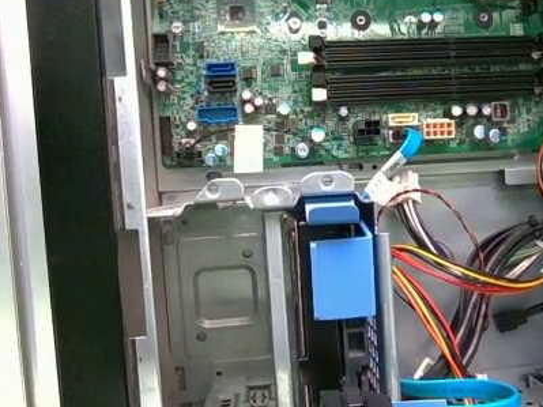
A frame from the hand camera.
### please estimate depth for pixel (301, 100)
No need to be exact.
The estimated depth of pixel (301, 100) from the camera is 31 centimeters.

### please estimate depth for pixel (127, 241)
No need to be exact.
The estimated depth of pixel (127, 241) from the camera is 16 centimeters.

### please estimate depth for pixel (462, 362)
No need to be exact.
The estimated depth of pixel (462, 362) from the camera is 26 centimeters.

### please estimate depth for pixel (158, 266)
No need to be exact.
The estimated depth of pixel (158, 266) from the camera is 31 centimeters.

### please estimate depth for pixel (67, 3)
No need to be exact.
The estimated depth of pixel (67, 3) from the camera is 15 centimeters.

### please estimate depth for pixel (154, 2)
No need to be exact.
The estimated depth of pixel (154, 2) from the camera is 31 centimeters.

